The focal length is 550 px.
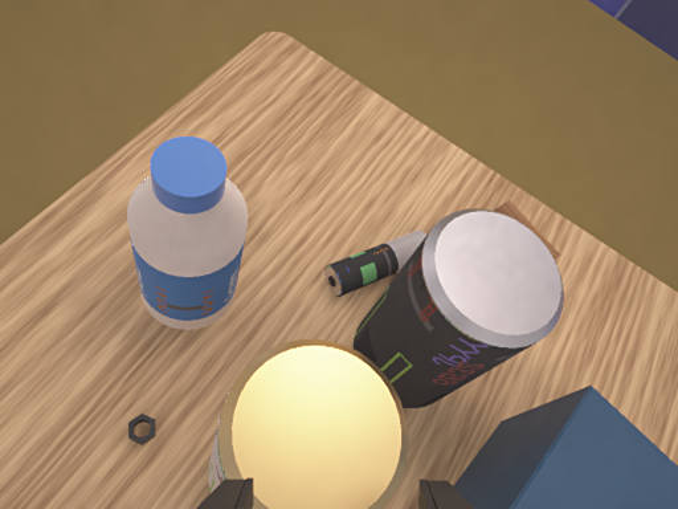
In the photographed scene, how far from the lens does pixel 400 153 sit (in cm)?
41.2

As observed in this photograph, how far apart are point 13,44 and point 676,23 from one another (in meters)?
1.394

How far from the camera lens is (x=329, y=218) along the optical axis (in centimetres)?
37.0

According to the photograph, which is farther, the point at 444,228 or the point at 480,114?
the point at 480,114

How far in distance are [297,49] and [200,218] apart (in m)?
0.255

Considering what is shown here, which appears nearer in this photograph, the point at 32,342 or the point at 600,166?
the point at 32,342

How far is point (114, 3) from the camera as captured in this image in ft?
1.361

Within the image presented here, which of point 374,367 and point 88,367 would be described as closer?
point 374,367

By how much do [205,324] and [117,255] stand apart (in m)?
0.068

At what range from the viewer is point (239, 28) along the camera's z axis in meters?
0.434

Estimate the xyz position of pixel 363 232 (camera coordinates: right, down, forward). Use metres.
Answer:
(0.017, -0.015, 0.371)

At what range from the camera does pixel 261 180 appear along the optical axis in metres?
0.371

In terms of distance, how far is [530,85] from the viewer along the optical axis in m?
0.486

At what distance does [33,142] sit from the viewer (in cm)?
34.5

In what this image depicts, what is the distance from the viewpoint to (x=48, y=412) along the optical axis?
0.906 feet

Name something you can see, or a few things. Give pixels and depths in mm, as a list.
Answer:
- can [313, 430]: 183 mm
- nut [135, 423]: 279 mm
- battery [371, 264]: 337 mm
- bottle [187, 233]: 233 mm

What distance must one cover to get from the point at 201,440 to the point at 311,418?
0.127 meters

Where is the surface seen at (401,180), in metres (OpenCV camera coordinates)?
(0.046, -0.054, 0.400)
